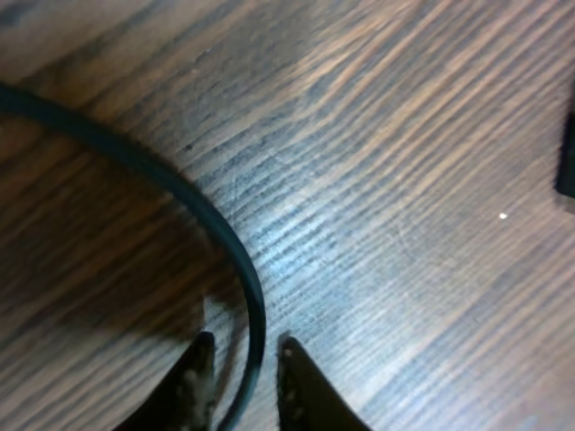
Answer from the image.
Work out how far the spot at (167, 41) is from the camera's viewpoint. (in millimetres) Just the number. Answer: 70
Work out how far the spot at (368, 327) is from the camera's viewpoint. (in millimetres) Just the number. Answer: 120
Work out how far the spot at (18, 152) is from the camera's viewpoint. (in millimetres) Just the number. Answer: 67
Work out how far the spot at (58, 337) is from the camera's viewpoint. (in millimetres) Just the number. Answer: 84
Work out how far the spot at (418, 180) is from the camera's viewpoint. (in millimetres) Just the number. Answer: 104
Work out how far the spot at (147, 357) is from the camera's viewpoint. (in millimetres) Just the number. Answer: 95
